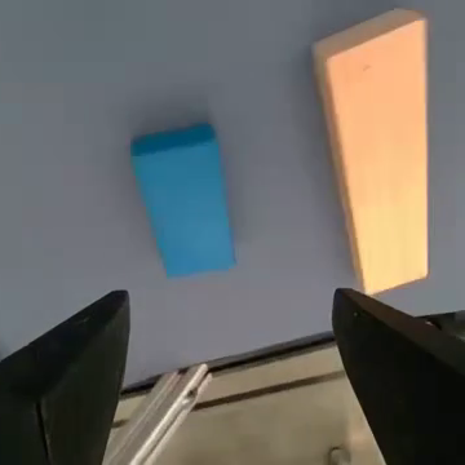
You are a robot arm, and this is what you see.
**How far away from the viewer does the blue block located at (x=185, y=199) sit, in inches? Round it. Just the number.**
6

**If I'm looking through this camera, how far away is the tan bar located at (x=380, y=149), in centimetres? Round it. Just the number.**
14

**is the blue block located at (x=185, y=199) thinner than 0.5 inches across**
no

